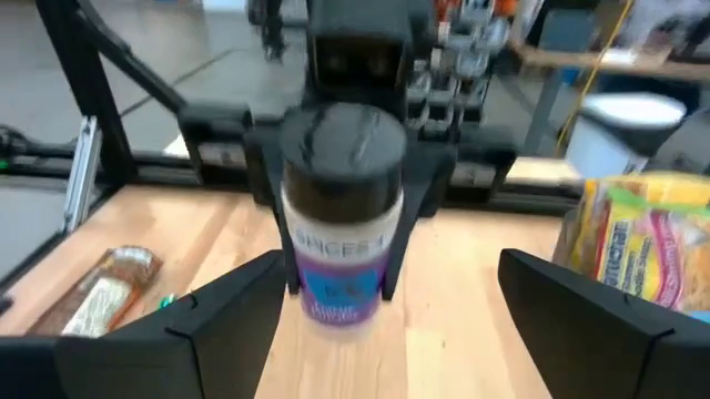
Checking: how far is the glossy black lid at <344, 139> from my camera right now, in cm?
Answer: I'd say 12.3 centimetres.
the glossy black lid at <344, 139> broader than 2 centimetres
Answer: Yes
